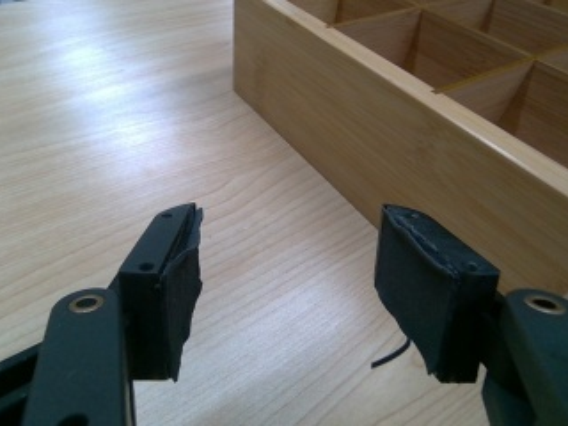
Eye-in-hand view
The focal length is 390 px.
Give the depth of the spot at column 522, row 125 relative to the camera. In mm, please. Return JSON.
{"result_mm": 204}
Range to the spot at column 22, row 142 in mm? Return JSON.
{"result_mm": 229}
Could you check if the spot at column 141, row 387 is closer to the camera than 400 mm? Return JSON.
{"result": true}
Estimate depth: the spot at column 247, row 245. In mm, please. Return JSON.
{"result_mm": 192}
